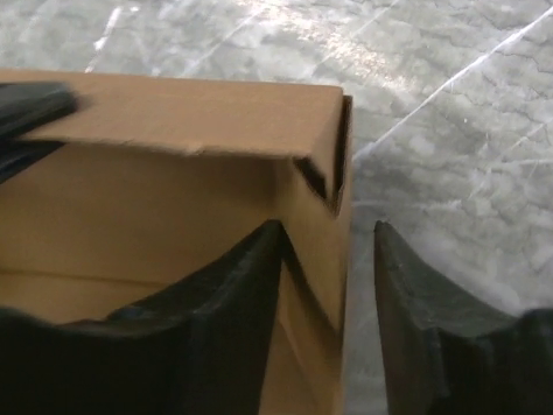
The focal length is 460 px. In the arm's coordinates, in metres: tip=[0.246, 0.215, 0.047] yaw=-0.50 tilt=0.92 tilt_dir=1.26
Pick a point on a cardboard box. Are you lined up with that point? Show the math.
Cardboard box: at (172, 167)
Going straight down, the gripper lands at: (352, 223)
Offset right in the picture ≈ -0.054 m
Offset up in the picture ≈ 0.022 m
Picture right, in the arm's axes = (cos(yaw), sin(yaw)) = (cos(-0.50), sin(-0.50)) = (0.878, -0.479)
Picture up, in the arm's axes = (-sin(yaw), cos(yaw)) = (0.479, 0.878)
Move = offset right × picture right + offset up × picture up = -0.054 × (0.878, -0.479) + 0.022 × (0.479, 0.878) = (-0.037, 0.045) m
Goal = tip + move = (0.246, 0.215) + (-0.037, 0.045) = (0.209, 0.260) m
Distance to move = √((-0.037)² + 0.045²) = 0.058 m
Lined up (within 0.02 m)? 0.058 ≥ 0.02, so no
